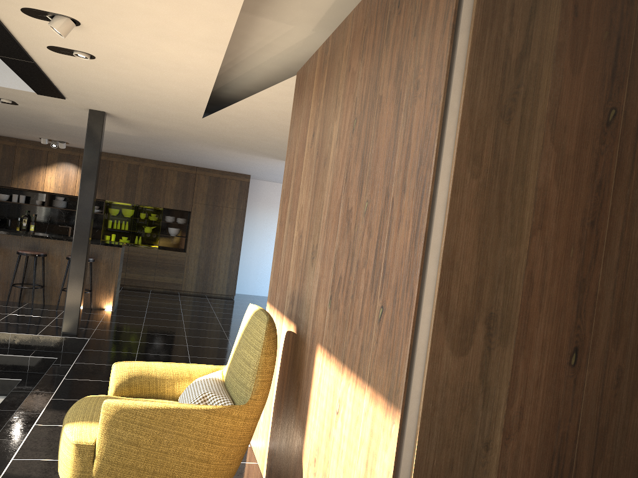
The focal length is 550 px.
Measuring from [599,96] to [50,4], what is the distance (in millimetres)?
3036

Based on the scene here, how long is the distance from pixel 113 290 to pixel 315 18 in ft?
20.3

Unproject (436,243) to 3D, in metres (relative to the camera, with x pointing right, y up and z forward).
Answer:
(0.37, 0.01, 1.73)

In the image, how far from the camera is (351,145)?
254 centimetres

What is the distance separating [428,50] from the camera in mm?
1848

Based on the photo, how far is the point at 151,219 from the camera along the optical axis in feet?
38.8

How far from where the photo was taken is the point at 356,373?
6.97 ft

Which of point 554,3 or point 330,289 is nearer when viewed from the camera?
point 554,3

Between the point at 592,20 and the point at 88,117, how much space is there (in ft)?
19.7

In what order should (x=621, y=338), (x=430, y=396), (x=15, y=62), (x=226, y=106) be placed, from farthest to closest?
(x=226, y=106)
(x=15, y=62)
(x=621, y=338)
(x=430, y=396)

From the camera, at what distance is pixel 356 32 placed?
2679 mm

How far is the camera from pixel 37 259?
7918 millimetres

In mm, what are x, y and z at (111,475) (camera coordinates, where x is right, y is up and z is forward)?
(-941, -1040, 2510)

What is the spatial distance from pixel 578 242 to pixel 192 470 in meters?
1.96

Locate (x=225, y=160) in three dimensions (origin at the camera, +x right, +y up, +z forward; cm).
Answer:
(-166, 154, 985)

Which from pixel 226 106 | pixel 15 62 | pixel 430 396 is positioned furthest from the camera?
pixel 226 106

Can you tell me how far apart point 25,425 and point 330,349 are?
9.92ft

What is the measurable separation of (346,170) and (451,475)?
1370mm

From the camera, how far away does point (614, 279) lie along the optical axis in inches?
74.6

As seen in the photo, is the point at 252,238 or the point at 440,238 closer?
the point at 440,238

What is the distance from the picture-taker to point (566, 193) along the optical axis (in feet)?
6.00

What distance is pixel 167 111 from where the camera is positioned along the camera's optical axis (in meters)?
6.04

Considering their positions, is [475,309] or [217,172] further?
[217,172]
